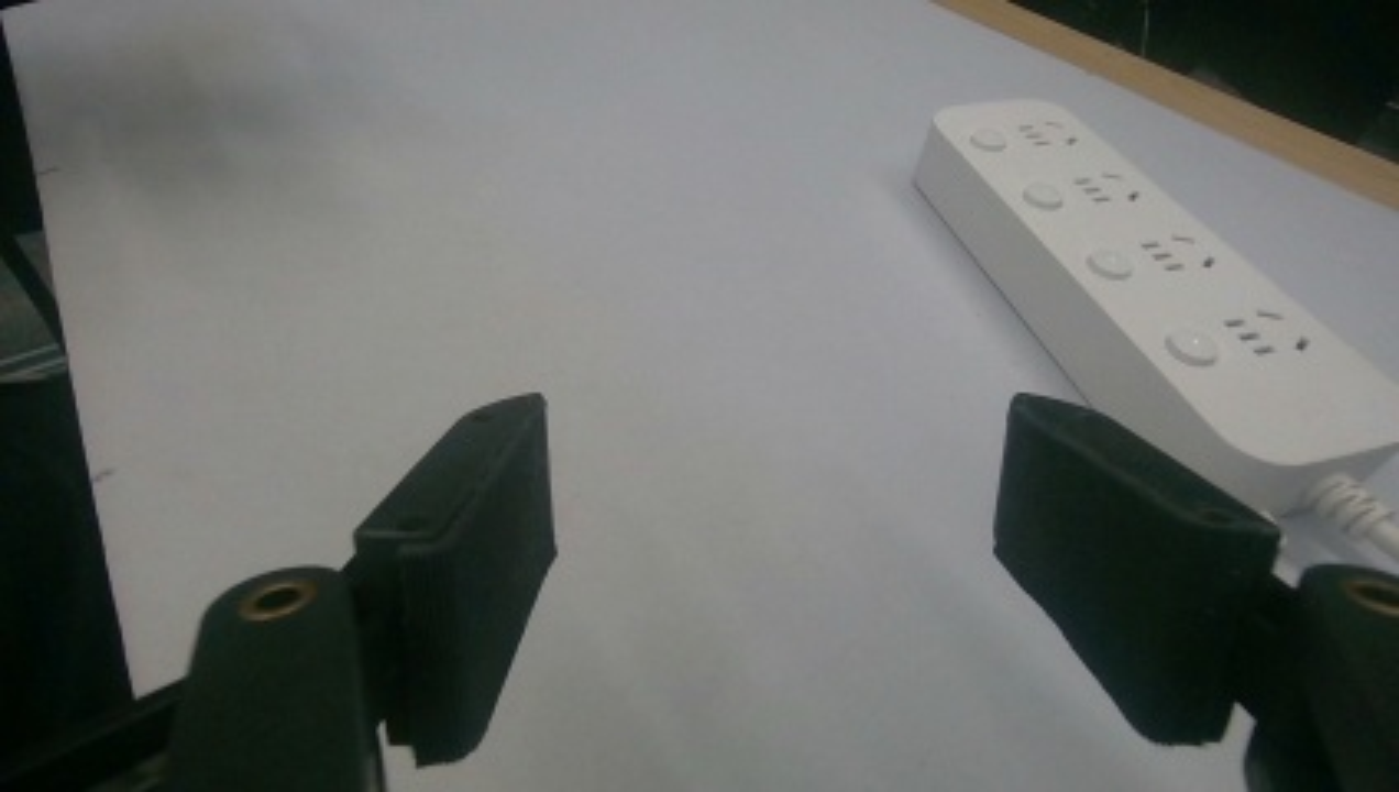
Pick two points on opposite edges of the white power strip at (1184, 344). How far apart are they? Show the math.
Physical span ≈ 20.1 cm
Opposite edges: (931, 133), (1384, 511)
Span in the image = √((1384 - 931)² + (511 - 133)²) = 590 px
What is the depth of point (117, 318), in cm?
25.7
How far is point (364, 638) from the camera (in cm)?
6.5
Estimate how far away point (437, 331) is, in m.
0.26
